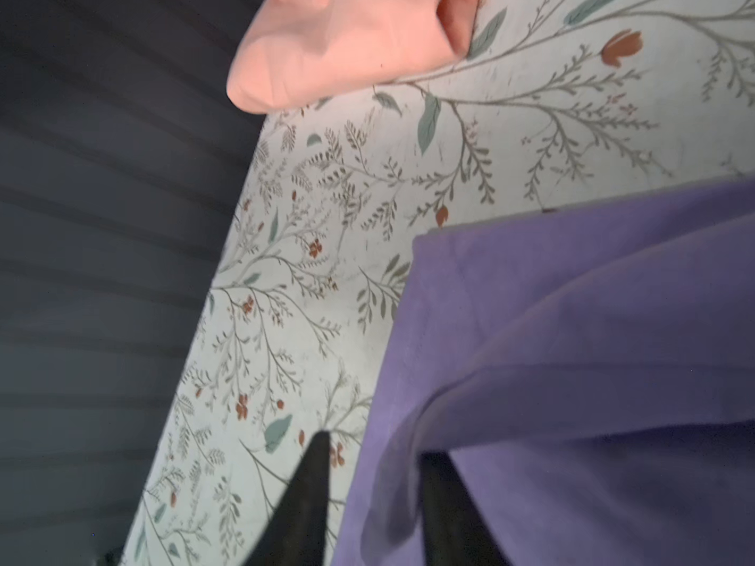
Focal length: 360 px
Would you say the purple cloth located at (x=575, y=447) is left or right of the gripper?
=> Right.
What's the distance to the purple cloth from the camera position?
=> About 11.6 cm.
